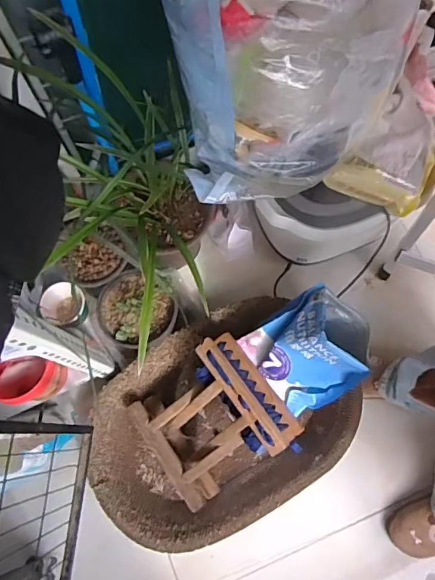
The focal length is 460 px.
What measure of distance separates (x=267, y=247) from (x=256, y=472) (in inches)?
20.07

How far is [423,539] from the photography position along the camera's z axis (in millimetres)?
900

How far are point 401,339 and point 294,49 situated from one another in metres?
0.846

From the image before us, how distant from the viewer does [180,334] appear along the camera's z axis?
0.990 meters

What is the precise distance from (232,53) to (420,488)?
0.878 m

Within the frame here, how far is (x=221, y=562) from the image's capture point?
955 mm

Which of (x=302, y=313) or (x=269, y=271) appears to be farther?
(x=269, y=271)

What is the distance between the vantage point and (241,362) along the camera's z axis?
0.893 meters

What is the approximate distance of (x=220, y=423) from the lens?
98.6 centimetres

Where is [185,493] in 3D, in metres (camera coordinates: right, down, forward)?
(-0.063, 0.397, 0.903)

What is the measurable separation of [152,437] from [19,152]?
2.234 feet

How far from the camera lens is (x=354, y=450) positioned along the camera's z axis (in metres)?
0.968

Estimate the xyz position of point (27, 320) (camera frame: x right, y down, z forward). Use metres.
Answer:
(-0.247, 0.040, 0.602)

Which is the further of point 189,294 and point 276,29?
point 189,294

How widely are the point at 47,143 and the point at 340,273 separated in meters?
0.828

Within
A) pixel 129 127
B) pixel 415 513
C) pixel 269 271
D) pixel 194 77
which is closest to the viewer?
pixel 194 77

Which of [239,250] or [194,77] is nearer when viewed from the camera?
[194,77]

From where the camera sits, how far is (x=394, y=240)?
1.088 metres

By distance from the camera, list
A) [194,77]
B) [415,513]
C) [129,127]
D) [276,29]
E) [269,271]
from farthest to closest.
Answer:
[269,271] > [415,513] > [129,127] > [194,77] > [276,29]

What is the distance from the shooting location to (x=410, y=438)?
944mm

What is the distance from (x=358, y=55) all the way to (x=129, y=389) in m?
0.765

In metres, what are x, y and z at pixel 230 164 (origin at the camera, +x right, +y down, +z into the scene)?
(0.015, -0.141, 0.520)

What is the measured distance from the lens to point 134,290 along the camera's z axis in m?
0.961
